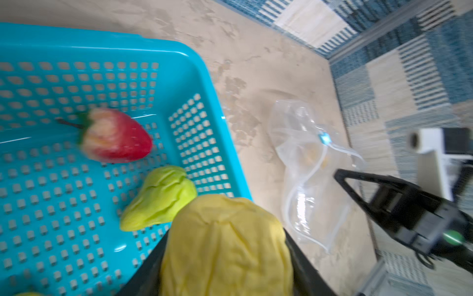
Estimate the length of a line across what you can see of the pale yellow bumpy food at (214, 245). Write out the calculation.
True size: about 5.1 cm
Endpoints: (166, 245), (285, 245)
Size in pixels = 285 - 166 = 119 px
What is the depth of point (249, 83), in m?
0.39
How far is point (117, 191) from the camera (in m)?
0.21
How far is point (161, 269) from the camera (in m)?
0.07
